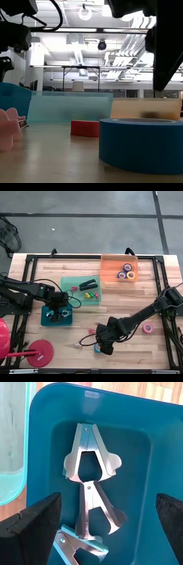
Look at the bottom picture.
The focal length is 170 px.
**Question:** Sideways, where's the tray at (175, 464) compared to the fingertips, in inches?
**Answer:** right by 2.6 in

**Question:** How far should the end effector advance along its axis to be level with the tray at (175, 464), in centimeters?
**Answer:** 5.1 cm

